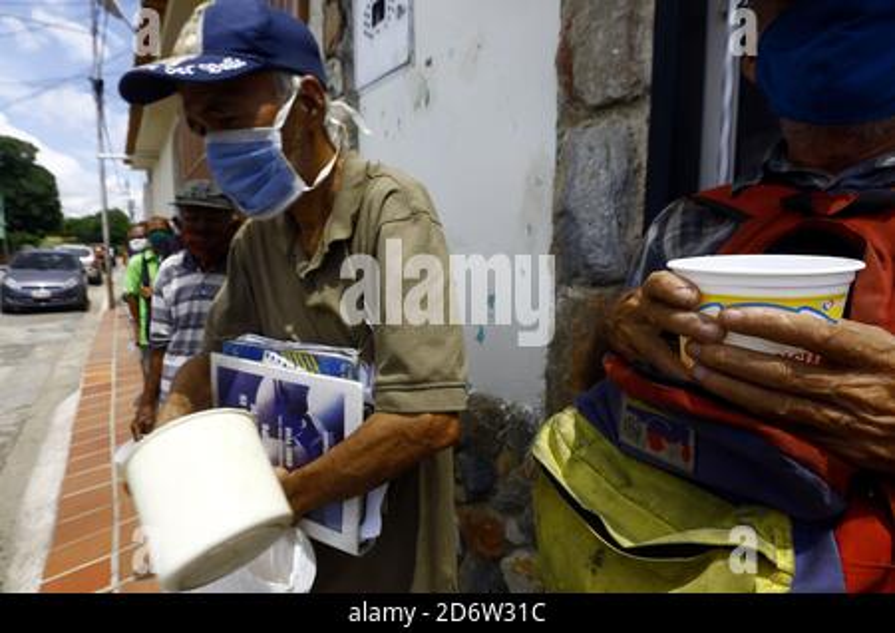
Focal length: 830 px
Query: Judging by the image, how wide do you think the white face mask at (259, 166) is? Measure in inches. Round it.
Result: 6
Query: What's the span of the stack of printed flyers at (305, 419) along its longest direction? Measure in inches. Round it.
Result: 10
Query: Say the depth of the white face mask at (259, 166). Measure in inches. Round it.
Result: 38
